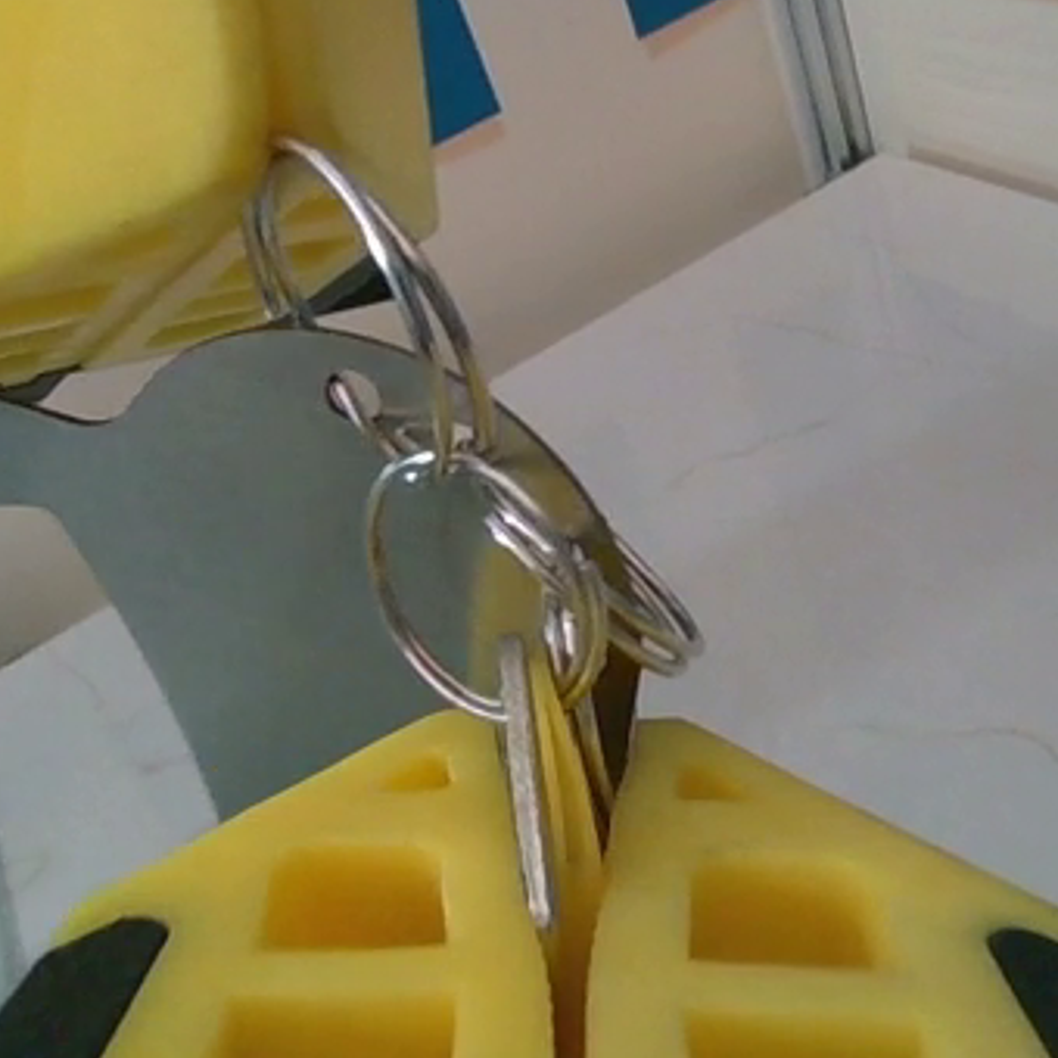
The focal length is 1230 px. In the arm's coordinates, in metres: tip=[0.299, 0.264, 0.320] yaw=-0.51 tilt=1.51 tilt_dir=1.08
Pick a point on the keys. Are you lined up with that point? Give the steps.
Keys: pixel (533, 801)
Where the gripper would land, going straight down: (577, 785)
Gap right in the image: about 0.002 m
Gap up in the image: about -0.016 m
Image right, in the arm's axes = (cos(yaw), sin(yaw)) = (cos(-0.51), sin(-0.51)) = (0.873, -0.488)
Image up, in the arm's axes = (-sin(yaw), cos(yaw)) = (0.488, 0.873)
Move = gap right * image right + gap up * image up = 0.002 * (0.873, -0.488) + (-0.016) * (0.488, 0.873) = (-0.006, -0.015) m
Goal = tip + move = (0.299, 0.264) + (-0.006, -0.015) = (0.293, 0.249) m
Length of the move = sqrt((-0.006)^2 + (-0.015)^2) = 0.016 m
Lined up (within 0.02 m)? 0.016 < 0.02, so yes
